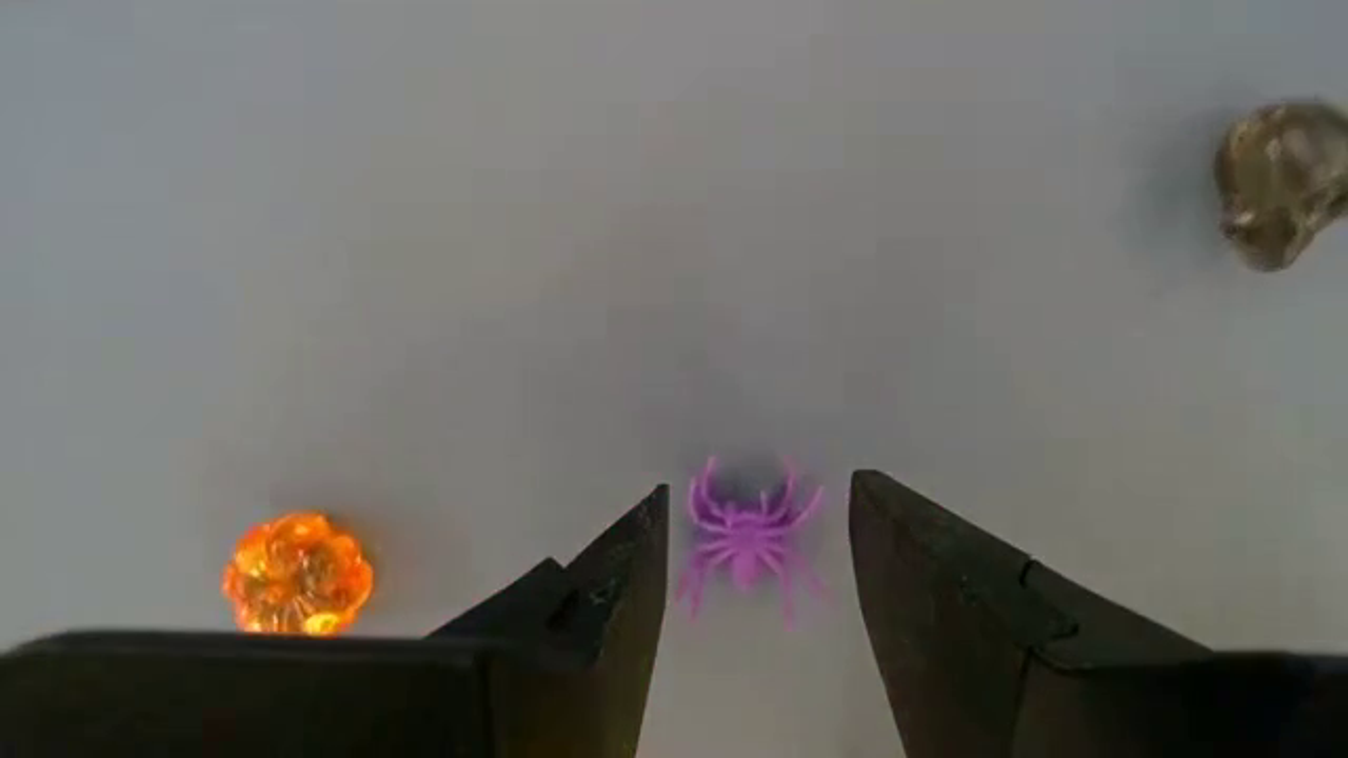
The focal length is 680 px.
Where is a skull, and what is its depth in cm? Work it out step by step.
Pixel: (1283, 182)
Endpoints: (1278, 104), (1278, 270)
Size in pixels = 270 - 104 = 166 px
Physical size: about 2.7 cm
Distance = focal length * physical size / size in pixels = 680 * 2.7 / 166 = 11.1 cm
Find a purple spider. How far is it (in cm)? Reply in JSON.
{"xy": [742, 535], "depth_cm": 12.7}
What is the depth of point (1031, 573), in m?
0.069
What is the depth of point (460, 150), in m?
0.114
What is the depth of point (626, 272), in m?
0.118
